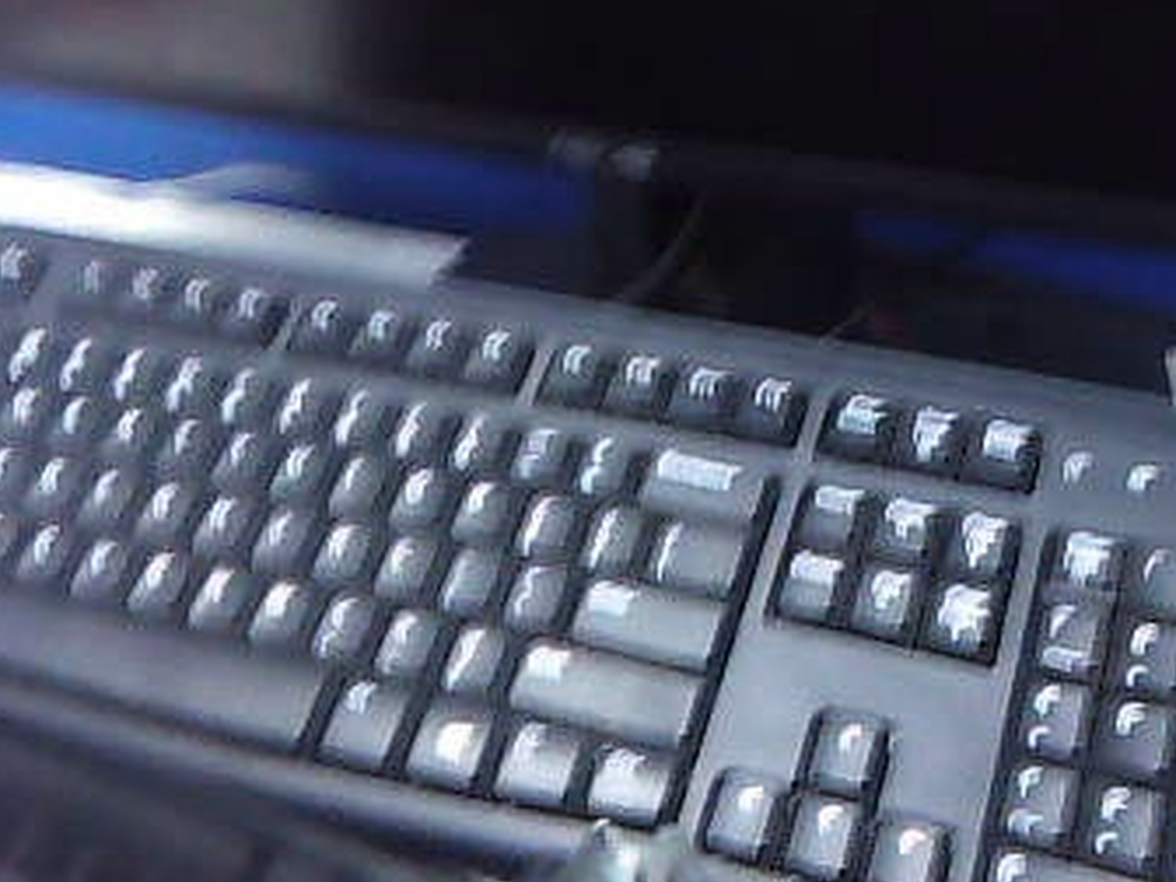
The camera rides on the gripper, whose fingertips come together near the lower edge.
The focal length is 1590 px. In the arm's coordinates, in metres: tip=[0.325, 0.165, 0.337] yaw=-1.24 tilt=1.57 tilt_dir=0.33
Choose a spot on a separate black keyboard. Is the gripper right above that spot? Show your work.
Separate black keyboard: pixel (999, 666)
Going straight down, the gripper lands: below the image
Gap right in the image ≈ 0.039 m
Gap up in the image ≈ 0.208 m
Image right, in the arm's axes = (cos(yaw), sin(yaw)) = (cos(-1.24), sin(-1.24)) = (0.325, -0.946)
Image up, in the arm's axes = (-sin(yaw), cos(yaw)) = (0.946, 0.325)
Move = gap right × image right + gap up × image up = 0.039 × (0.325, -0.946) + 0.208 × (0.946, 0.325) = (0.209, 0.031) m
Target = tip + move = (0.325, 0.165) + (0.209, 0.031) = (0.534, 0.196) m
Length of the move = √(0.209² + 0.031²) = 0.211 m
Lined up (within 0.02 m)? 0.211 ≥ 0.02, so no
